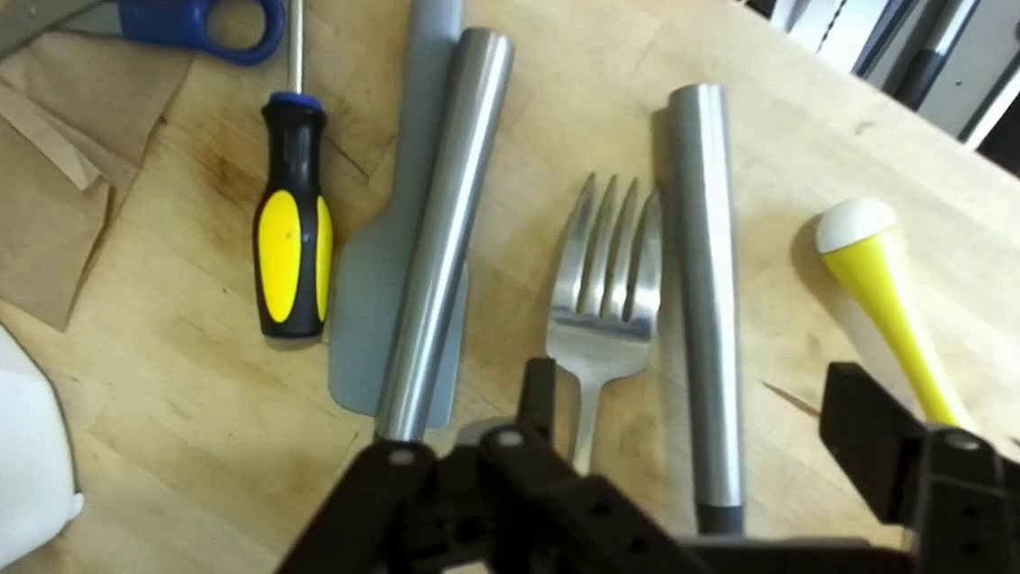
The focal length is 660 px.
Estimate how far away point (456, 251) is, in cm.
25.0
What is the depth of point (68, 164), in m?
0.255
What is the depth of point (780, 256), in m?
0.262
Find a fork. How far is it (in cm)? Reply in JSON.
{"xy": [607, 285], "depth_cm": 24.7}
